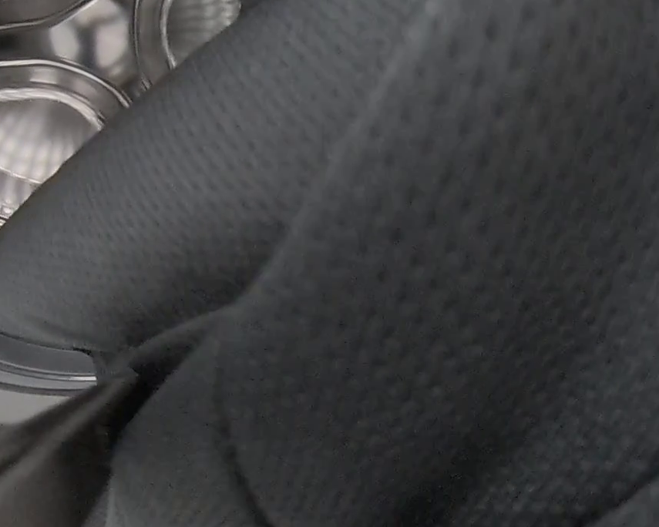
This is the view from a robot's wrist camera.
Q: farther from camera: the surface at x=15, y=18 than the surface at x=42, y=85?
A: no
Q: Tell which is farther away: the spot near x=15, y=27 or the surface at x=52, y=95.
A: The surface at x=52, y=95 is the more distant one.
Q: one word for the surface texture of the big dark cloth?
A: dimpled
Q: How far is the surface at x=140, y=54 from where the picture was taken?
A: I'd estimate 34.4 cm.
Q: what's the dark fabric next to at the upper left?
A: shiny, ridged metallic objects
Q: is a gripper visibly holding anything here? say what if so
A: no gripper clearly visible
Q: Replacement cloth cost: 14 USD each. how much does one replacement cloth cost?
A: 14 USD
